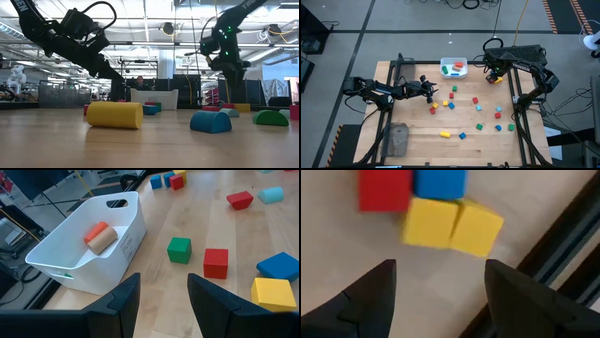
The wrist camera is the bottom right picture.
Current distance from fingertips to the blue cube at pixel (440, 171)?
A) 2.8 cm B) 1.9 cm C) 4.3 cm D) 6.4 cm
D
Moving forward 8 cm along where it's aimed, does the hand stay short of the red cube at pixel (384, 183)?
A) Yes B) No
B
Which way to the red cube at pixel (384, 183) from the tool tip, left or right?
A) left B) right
A
